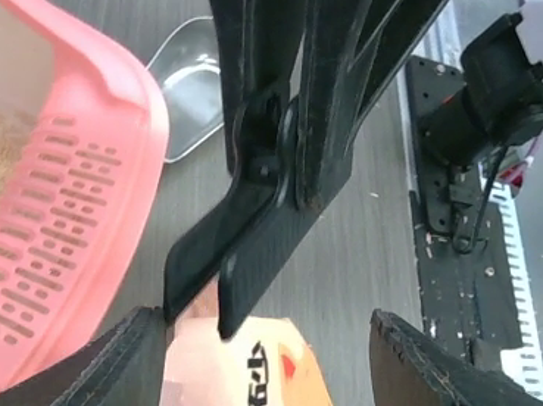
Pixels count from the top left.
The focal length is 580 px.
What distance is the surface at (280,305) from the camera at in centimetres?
43.9
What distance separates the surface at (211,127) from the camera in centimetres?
48.0
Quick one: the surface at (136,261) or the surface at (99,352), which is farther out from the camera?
surface at (136,261)
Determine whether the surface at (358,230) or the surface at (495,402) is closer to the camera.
surface at (495,402)
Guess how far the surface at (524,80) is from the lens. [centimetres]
44.5
